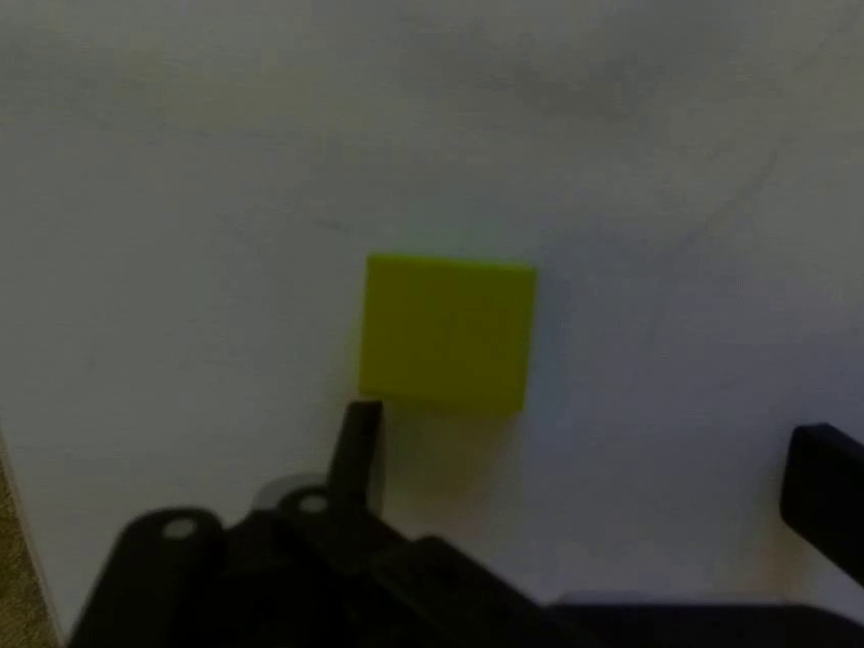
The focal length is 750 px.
distance camera to the table near x=175, y=207:
16 centimetres
the yellow block near x=445, y=336 width (real):
3 centimetres
the yellow block near x=445, y=336 camera distance:
14 centimetres
